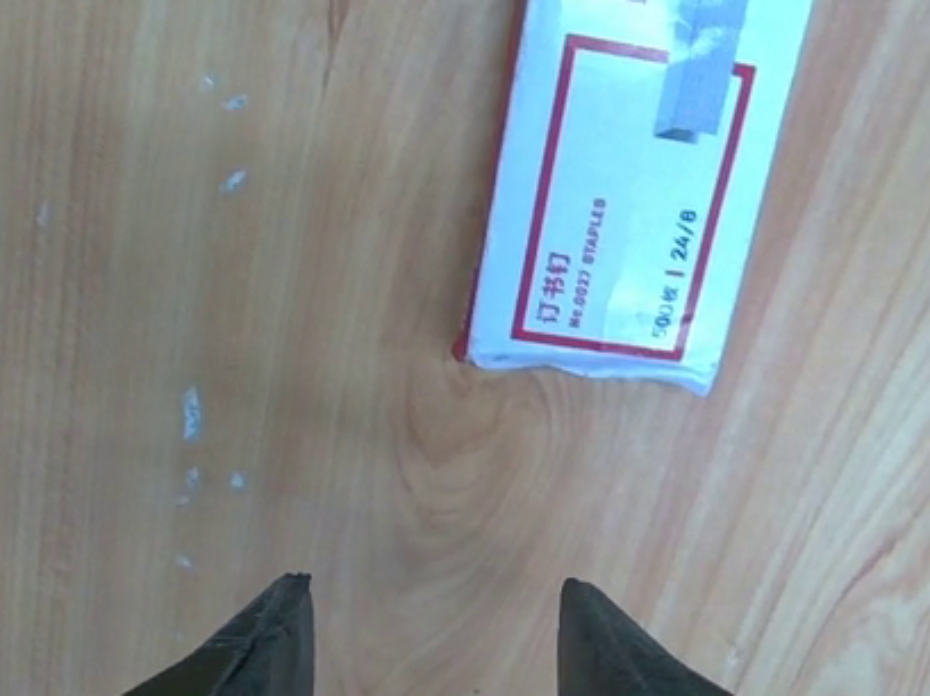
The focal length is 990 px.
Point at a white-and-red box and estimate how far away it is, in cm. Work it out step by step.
Location: (669, 7)
Edge pixels: (506, 122), (769, 167)
Size in the image = √((769 - 506)² + (167 - 122)²) = 267 px
Physical size ≈ 3.8 cm
Depth = focal length × physical size / size in the image = 990 × 3.8 / 267 = 14.1 cm
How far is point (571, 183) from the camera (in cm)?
13.8
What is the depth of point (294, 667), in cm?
12.4
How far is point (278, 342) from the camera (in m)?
0.16
